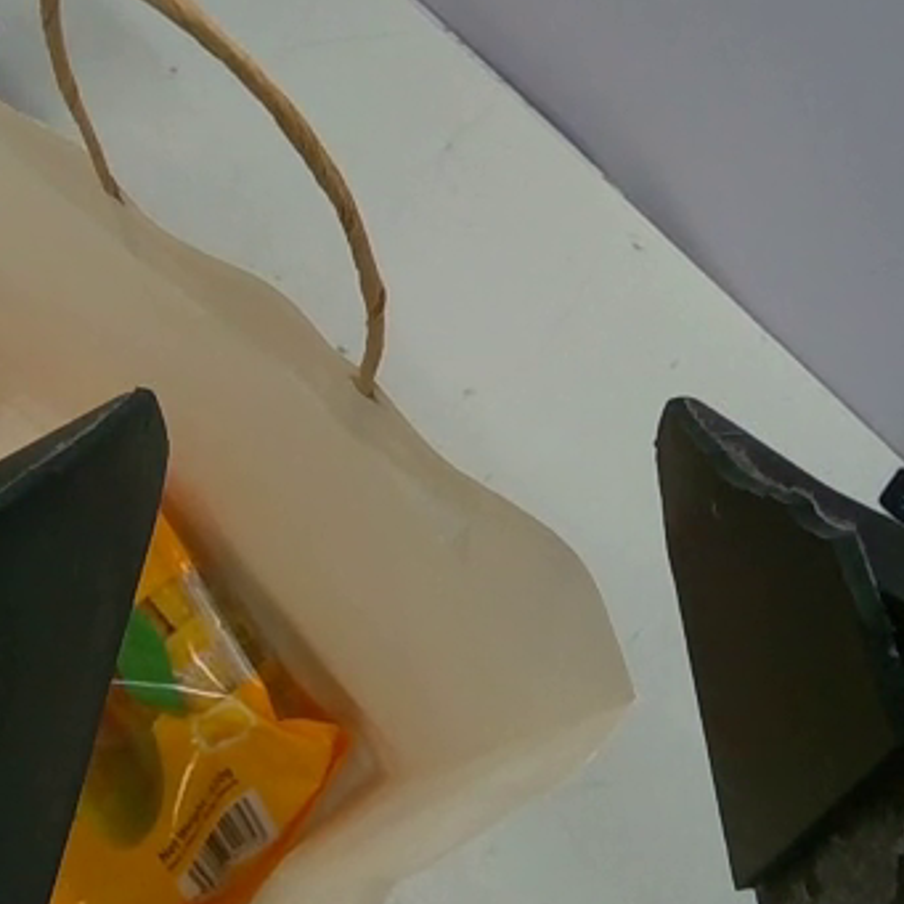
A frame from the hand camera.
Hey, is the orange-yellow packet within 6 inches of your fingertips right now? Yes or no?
no
